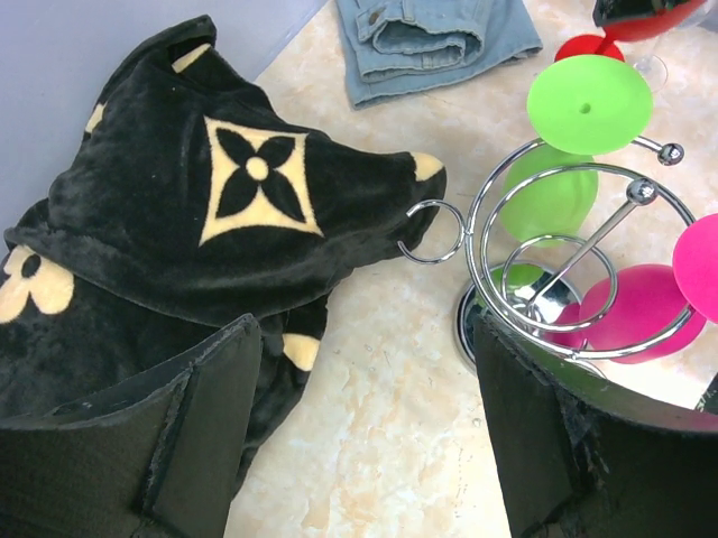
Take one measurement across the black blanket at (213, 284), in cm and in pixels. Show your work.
Real span: about 31.0 cm
Opposite edges: (57, 178), (316, 354)
Span in pixels = sqrt((316 - 57)^2 + (354 - 178)^2) = 313 px
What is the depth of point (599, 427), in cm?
6.7
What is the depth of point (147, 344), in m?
0.358
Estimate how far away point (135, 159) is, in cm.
39.9
